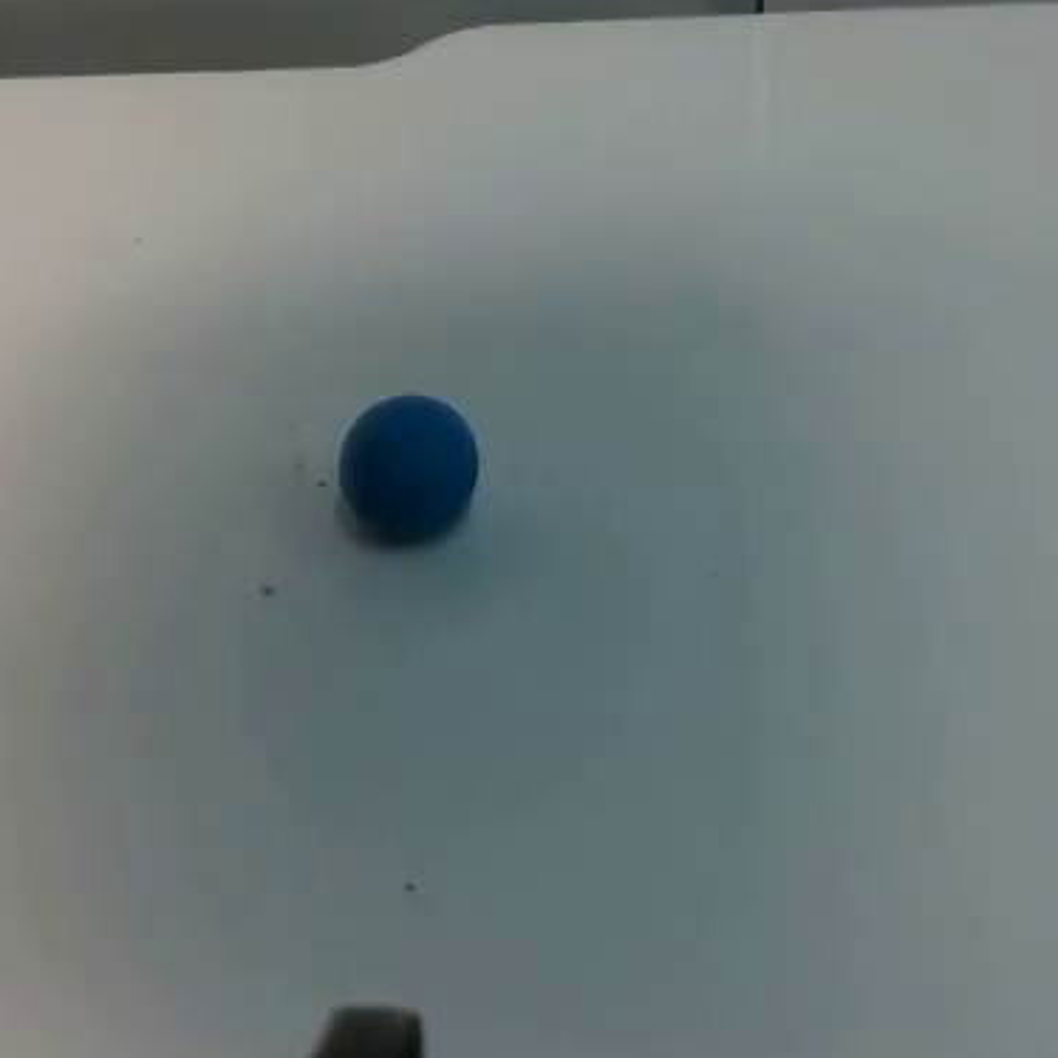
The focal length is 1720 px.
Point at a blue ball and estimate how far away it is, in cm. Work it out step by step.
Position in the image: (408, 451)
Opposite edges: (408, 397), (408, 541)
Size in the image = 541 - 397 = 144 px
Real size ~ 4.3 cm
Depth = focal length * real size / size in the image = 1720 * 4.3 / 144 = 51.4 cm
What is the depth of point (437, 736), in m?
0.47
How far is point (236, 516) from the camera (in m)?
0.54
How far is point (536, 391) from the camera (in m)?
0.57
